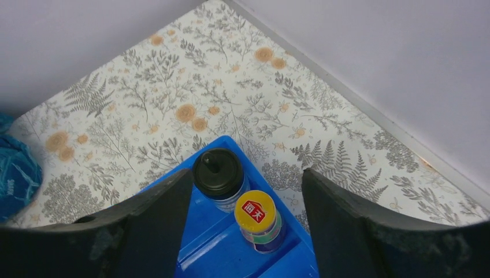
Along where the gripper points, the separation between its tips and the domed jar at (218, 171) is 3.2 inches.
Centering the tool tip on the domed jar at (218, 171) calls for a sideways translation of 1.3 inches left.
